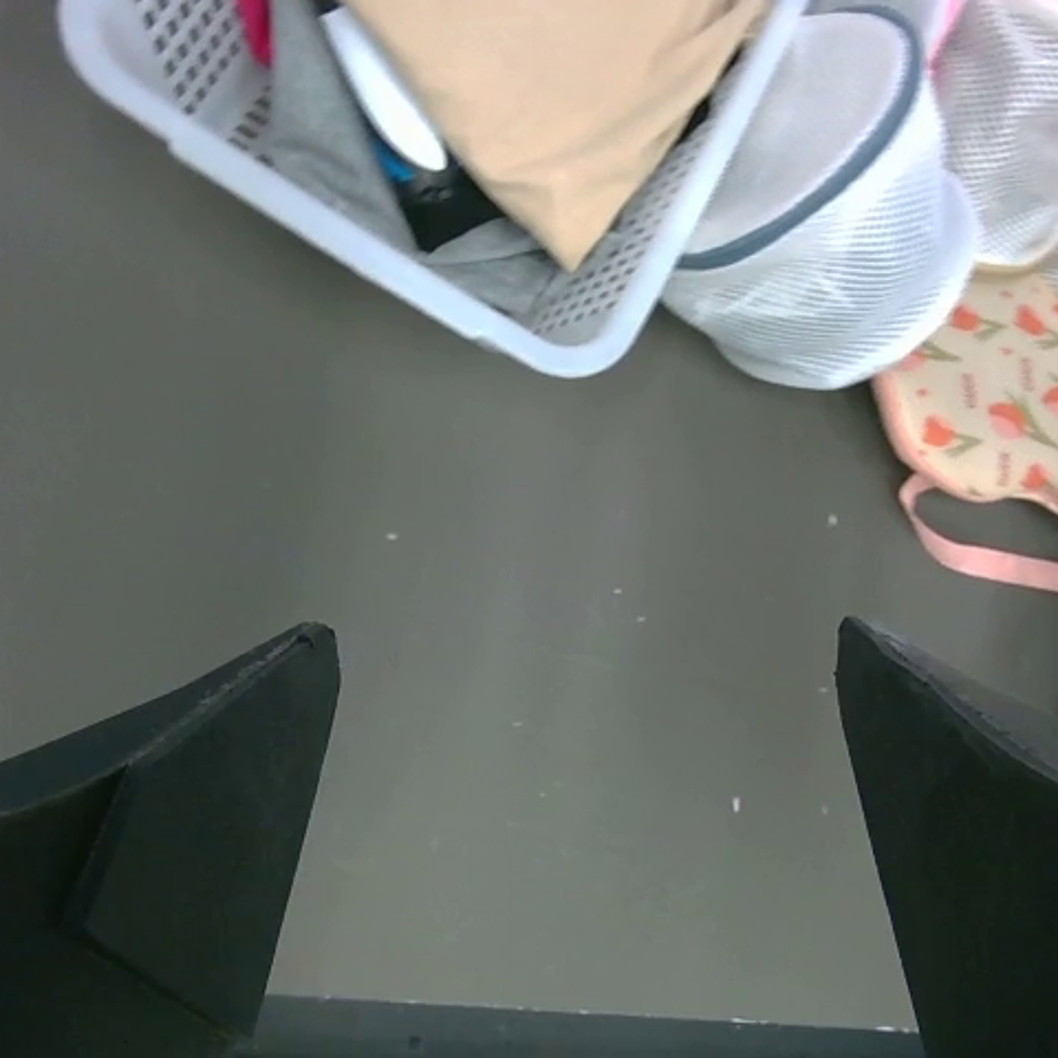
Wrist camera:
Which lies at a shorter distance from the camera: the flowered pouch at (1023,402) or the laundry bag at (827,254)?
Pretty sure it's the laundry bag.
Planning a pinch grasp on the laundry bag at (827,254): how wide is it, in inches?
About 5.5 inches, judging by the image.
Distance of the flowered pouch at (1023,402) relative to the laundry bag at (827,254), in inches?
About 8.4 inches apart.
